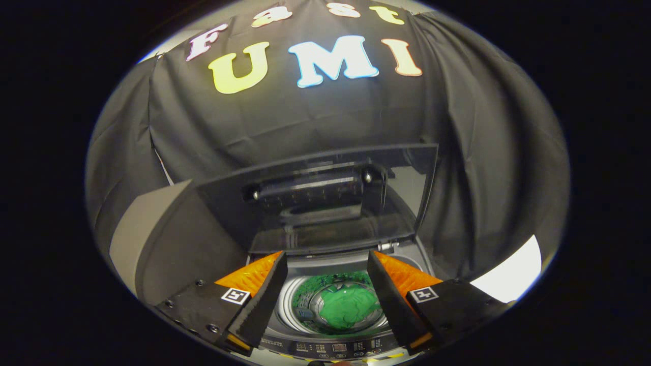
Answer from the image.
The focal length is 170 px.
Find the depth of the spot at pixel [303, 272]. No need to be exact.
Roughly 0.32 metres.
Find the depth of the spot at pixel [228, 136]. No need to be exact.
Roughly 0.66 metres.
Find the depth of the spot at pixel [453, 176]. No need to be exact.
Roughly 0.72 metres.
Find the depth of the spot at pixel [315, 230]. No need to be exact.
Roughly 0.29 metres.
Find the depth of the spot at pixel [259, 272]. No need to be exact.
Roughly 0.10 metres.
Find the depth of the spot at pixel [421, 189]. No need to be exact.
Roughly 0.24 metres.
